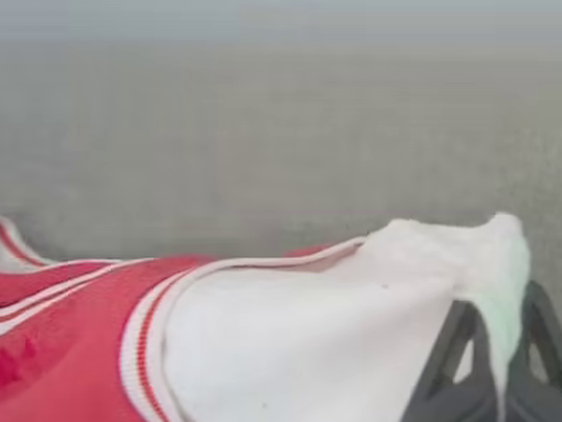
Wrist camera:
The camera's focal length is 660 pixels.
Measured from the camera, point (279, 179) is 0.318 meters away.
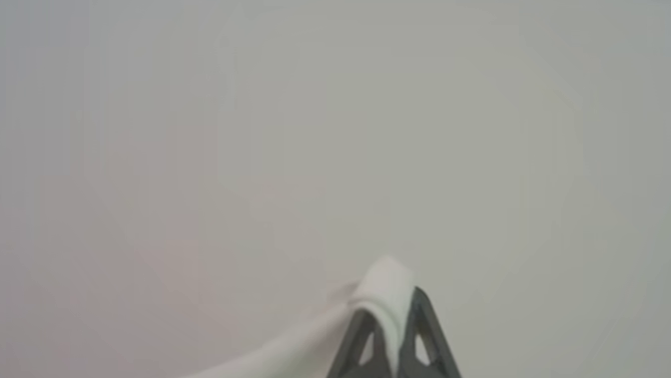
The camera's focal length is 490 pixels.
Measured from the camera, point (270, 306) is 0.254 meters away.
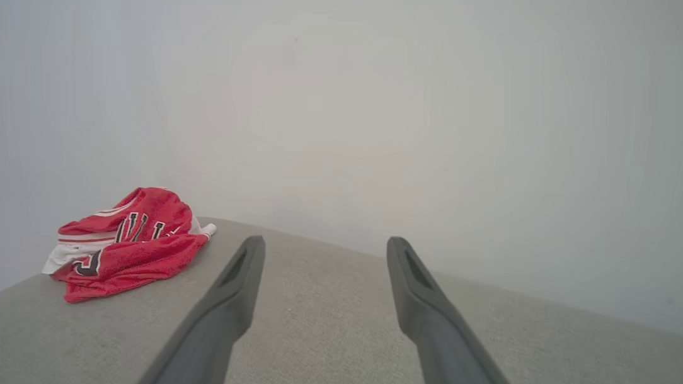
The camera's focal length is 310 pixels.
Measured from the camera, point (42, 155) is 0.717 meters away.
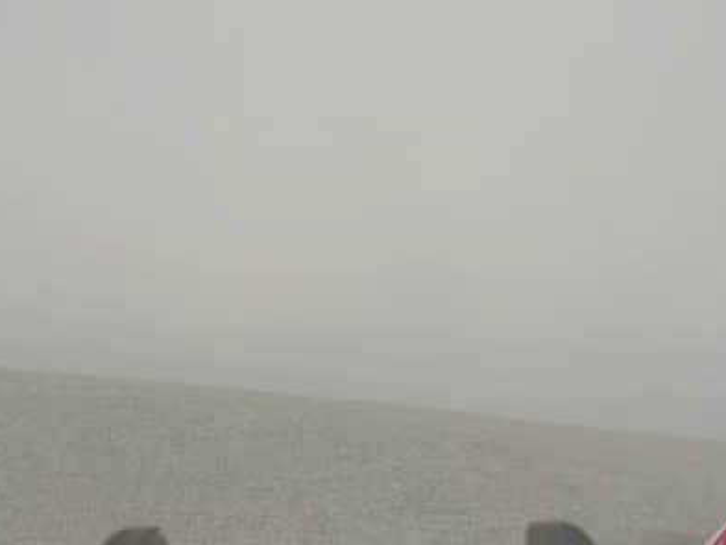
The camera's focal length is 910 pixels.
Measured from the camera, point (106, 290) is 0.590 meters away.
